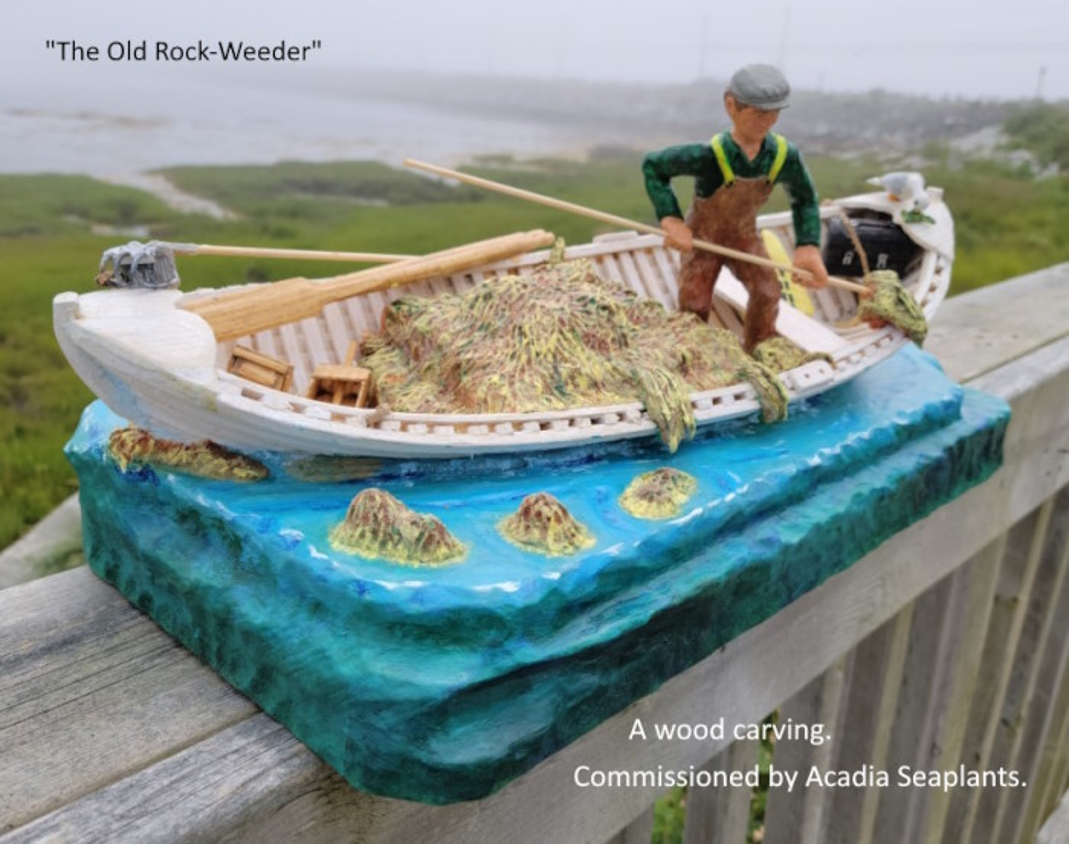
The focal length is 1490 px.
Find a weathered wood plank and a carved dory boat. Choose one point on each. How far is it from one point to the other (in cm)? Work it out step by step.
Weathered wood plank: at (964, 675), depth ≈ 116.8 cm
Carved dory boat: at (249, 414), depth ≈ 74.8 cm
Gap in the image plane ≈ 52.1 cm
Depth gap = 116.8 - 74.8 = 42.0 cm
Straight-line distance = sqrt(gap in the image plane^2 + depth gap^2) = sqrt(52.1^2 + 42.0^2) = 66.9 cm
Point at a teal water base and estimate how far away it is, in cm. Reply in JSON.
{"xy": [503, 602], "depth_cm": 70.9}
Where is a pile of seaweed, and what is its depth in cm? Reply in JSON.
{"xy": [558, 350], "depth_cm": 86.3}
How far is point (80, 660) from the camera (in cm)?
76.5
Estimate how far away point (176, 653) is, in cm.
77.5
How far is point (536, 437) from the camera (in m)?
0.80
